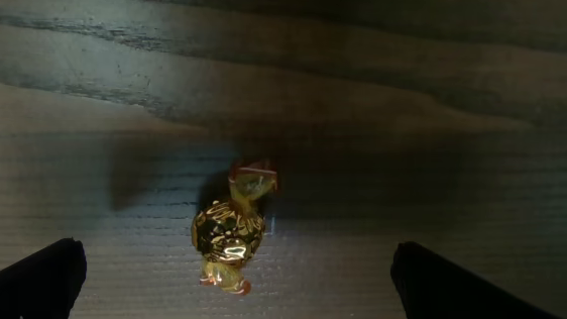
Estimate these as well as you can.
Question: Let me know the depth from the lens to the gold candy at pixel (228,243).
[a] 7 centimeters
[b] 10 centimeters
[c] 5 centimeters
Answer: [b] 10 centimeters

